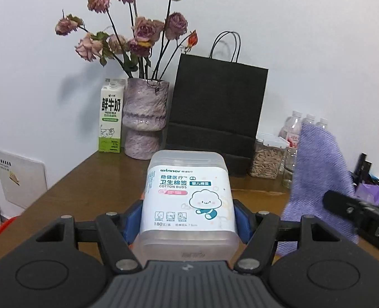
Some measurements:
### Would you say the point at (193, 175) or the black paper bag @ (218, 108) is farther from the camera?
The black paper bag @ (218, 108), by depth.

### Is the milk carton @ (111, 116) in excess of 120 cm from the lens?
Nope.

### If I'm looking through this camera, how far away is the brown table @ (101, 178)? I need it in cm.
48.1 cm or so.

